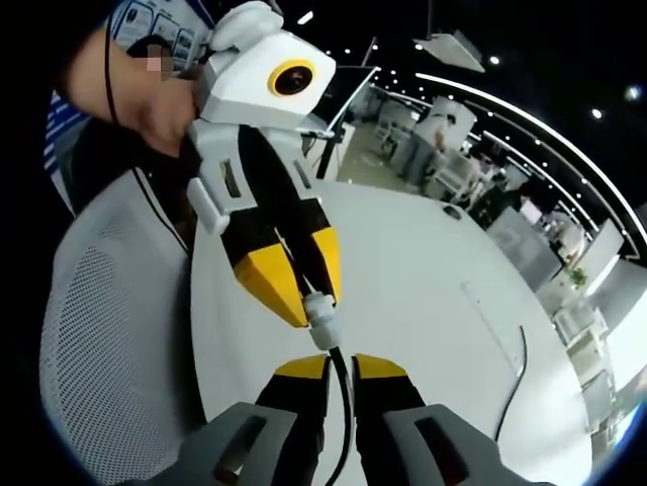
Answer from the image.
the point at x=450, y=161 distance to camera: 251 centimetres
the point at x=440, y=250 distance to camera: 57 centimetres
the point at x=194, y=181 distance to camera: 8 centimetres
